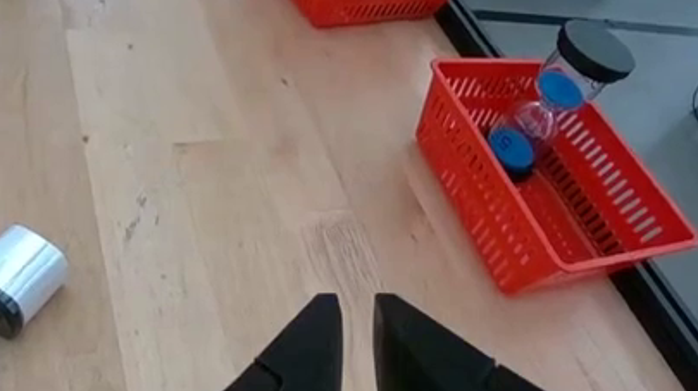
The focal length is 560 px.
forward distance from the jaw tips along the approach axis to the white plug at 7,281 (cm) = 9.7
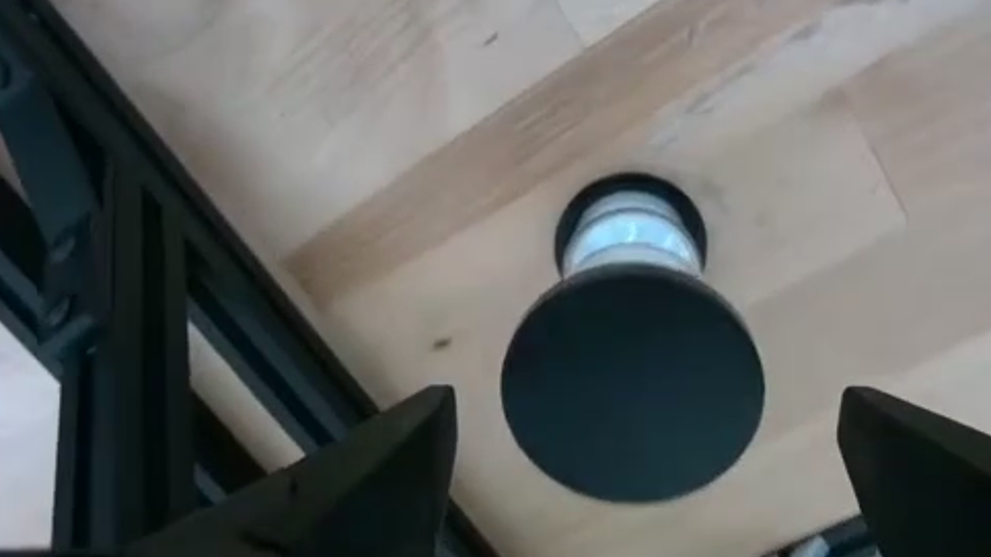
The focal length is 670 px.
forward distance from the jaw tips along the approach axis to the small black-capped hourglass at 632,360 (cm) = 0.9
